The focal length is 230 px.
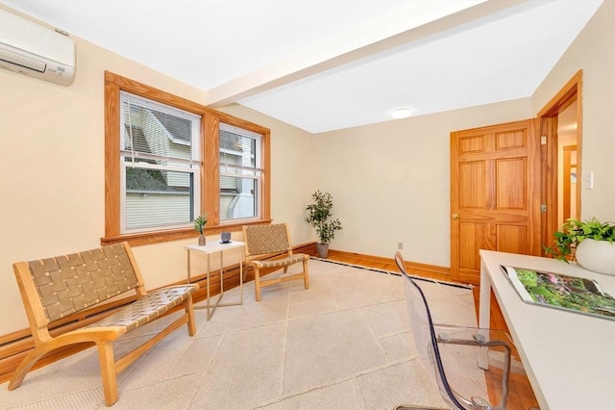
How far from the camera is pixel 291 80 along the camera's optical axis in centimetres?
217

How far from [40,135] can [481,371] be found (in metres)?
3.47

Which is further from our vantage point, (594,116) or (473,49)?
(473,49)

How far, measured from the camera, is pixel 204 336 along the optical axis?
76.9 inches

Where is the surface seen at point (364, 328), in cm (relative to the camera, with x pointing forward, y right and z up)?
(205, 50, -108)

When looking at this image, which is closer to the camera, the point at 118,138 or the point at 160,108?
the point at 118,138

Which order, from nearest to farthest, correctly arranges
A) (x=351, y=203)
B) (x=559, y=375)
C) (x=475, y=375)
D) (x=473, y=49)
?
(x=559, y=375)
(x=475, y=375)
(x=473, y=49)
(x=351, y=203)

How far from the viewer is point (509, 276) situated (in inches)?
48.5

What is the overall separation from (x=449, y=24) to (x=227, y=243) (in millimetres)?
2578

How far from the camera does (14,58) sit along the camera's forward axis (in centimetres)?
151

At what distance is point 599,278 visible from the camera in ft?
4.03

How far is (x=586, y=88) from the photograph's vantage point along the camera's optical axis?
1.74 m

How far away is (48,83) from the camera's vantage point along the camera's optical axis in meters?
1.73

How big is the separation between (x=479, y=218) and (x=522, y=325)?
108 inches

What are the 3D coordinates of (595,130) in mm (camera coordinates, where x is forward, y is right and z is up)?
(1644, 2023, 524)

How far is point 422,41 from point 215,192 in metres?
2.57

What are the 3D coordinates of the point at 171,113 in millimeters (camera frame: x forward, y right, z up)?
(2568, -1494, 1008)

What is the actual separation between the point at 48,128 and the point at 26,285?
1143 mm

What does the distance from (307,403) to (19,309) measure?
2071 mm

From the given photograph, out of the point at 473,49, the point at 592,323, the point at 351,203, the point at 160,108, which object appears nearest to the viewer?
the point at 592,323

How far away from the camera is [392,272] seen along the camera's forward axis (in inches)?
138

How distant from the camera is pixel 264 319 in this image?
2.23 metres

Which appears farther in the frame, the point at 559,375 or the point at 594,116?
the point at 594,116
